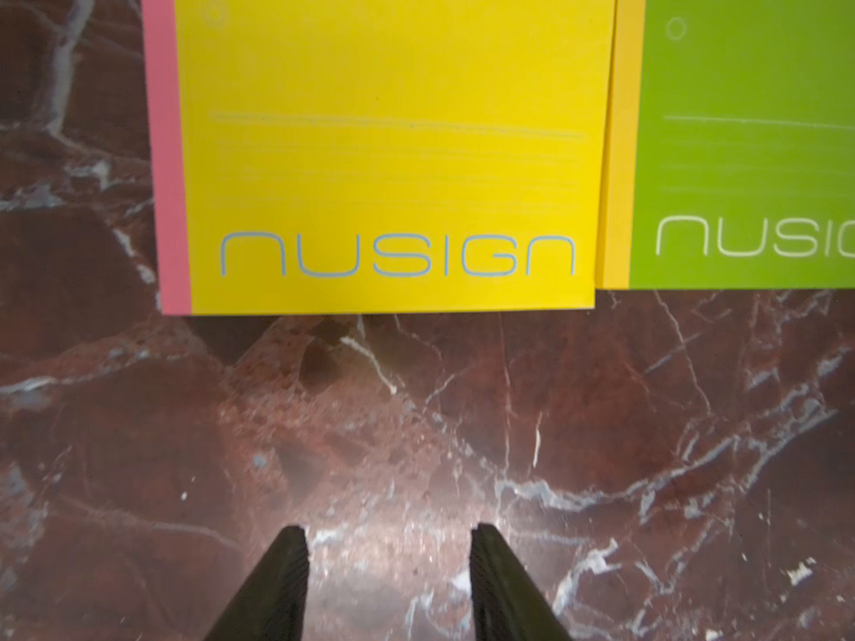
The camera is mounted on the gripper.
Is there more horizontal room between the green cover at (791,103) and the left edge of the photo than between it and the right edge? yes
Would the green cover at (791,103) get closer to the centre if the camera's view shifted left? no
